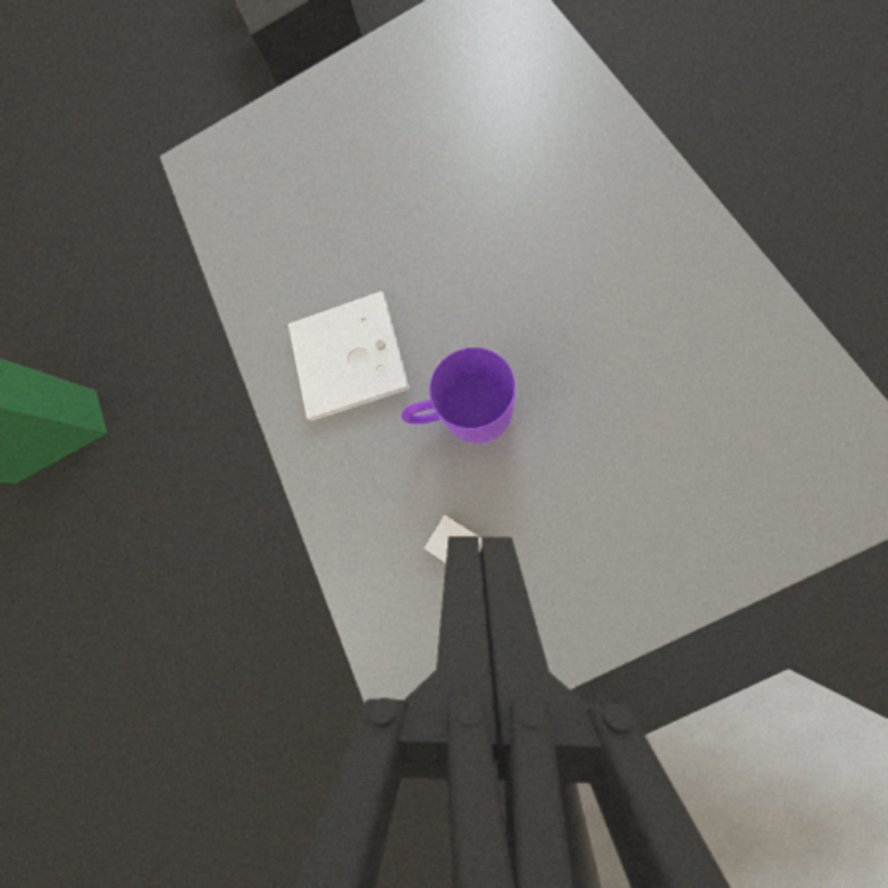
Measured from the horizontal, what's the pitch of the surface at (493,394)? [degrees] ~1°.
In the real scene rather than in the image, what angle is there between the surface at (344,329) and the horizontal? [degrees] ~0°.
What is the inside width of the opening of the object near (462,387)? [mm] ~78mm.
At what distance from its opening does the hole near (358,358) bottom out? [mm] ~5mm.
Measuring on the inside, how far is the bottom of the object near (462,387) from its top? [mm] ~70mm.
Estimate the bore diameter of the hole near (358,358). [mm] ~27mm.
